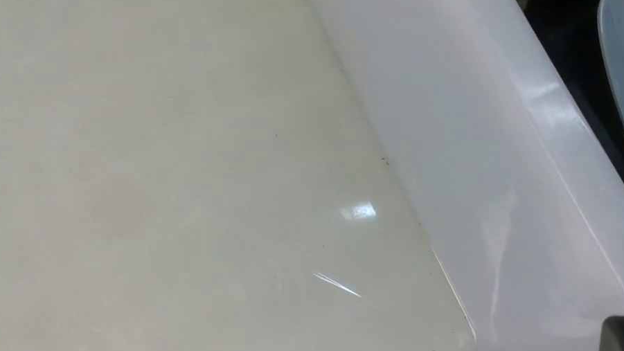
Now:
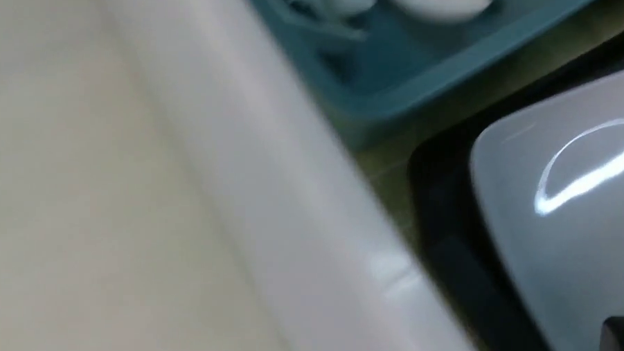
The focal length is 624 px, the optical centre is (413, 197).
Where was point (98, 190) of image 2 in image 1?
out of view
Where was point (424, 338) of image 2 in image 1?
[555, 166]
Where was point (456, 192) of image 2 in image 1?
[573, 46]
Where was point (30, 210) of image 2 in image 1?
[135, 6]
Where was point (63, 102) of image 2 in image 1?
out of view
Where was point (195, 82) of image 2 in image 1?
out of view
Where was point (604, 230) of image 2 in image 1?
out of view
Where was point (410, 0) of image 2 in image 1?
out of view
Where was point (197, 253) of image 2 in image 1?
[297, 74]
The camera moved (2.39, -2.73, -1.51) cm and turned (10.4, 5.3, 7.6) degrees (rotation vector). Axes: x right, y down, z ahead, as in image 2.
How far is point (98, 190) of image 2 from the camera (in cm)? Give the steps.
Match in image 1: out of view, so can't triangulate
Estimated depth: about 37.3 cm
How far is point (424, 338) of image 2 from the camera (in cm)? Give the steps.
Match in image 1: (555, 166)
Lens distortion: small
Without the rotation = (555, 166) rotated by (-10.4, -5.3, -7.6) degrees = (498, 264)
Parallax in x = 498 - 424 = 74 px
Pixels from centre = 498 - 413 = 85 px
Depth = (focal length * move right - pixels from centre * move ahead) / parallax = (624 * 2.39 - 85 * (-1.51)) / 74 = (1491.36 - (-128.35)) / 74 = 1619.71 / 74 = 21.9 cm
